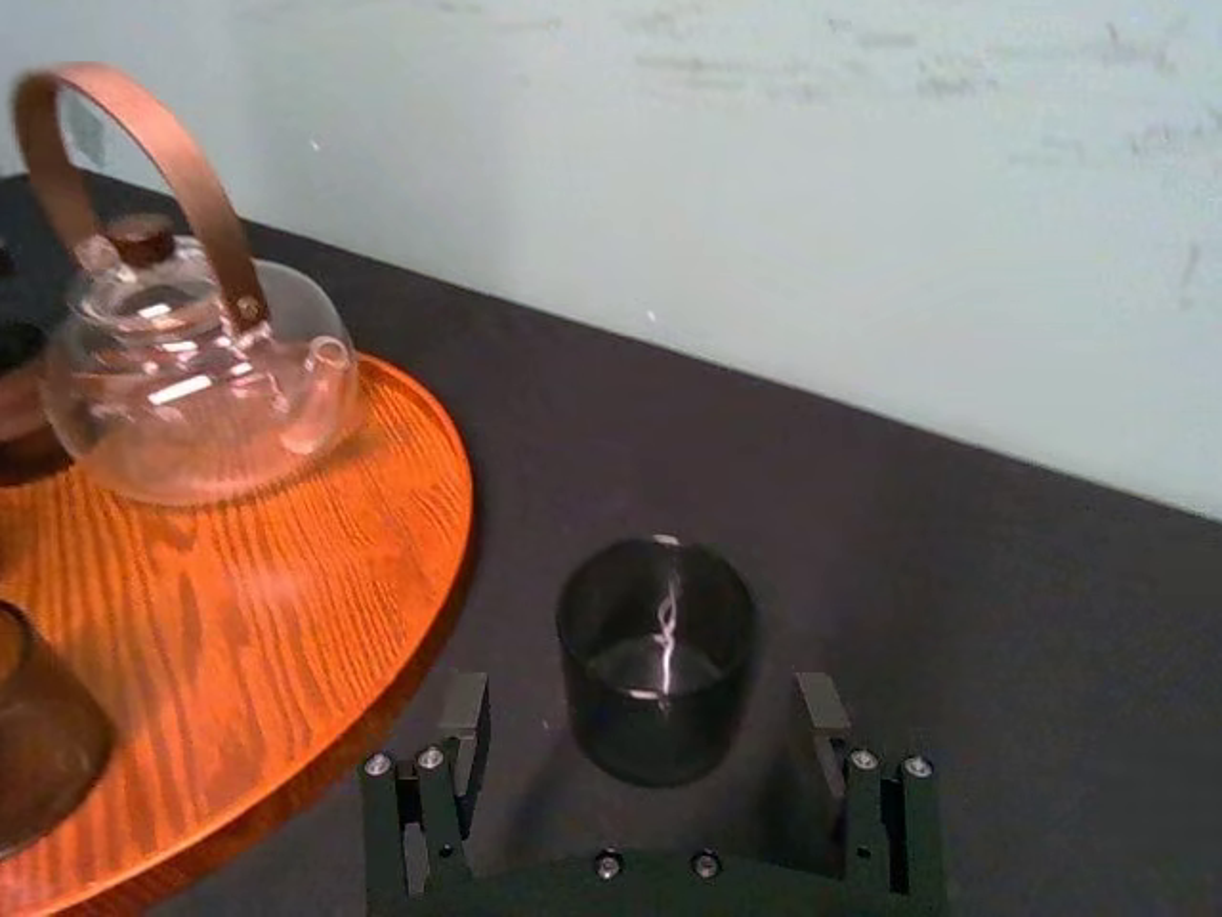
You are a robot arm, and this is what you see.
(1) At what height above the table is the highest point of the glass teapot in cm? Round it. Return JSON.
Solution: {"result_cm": 18}
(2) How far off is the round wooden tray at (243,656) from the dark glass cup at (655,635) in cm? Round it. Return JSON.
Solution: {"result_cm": 16}
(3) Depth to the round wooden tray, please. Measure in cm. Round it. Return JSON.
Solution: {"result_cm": 30}
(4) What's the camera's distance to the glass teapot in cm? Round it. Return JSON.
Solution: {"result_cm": 33}
